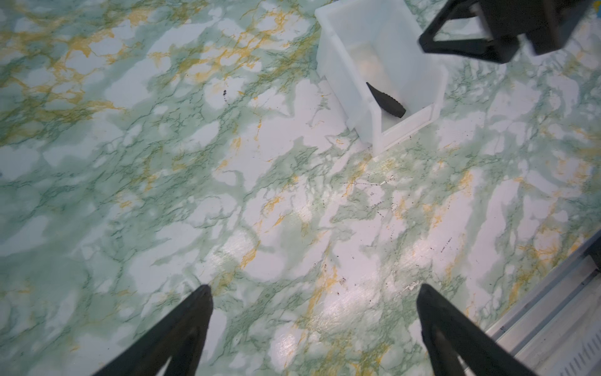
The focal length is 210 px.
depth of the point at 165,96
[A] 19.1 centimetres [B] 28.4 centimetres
B
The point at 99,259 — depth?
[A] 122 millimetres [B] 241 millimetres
B
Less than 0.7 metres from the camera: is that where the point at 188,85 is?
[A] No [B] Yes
B
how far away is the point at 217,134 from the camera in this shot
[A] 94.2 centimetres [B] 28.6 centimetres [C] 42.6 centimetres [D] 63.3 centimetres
B
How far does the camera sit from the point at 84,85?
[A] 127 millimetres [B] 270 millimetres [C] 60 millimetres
B
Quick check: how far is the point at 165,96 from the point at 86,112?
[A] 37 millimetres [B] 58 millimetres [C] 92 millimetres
C
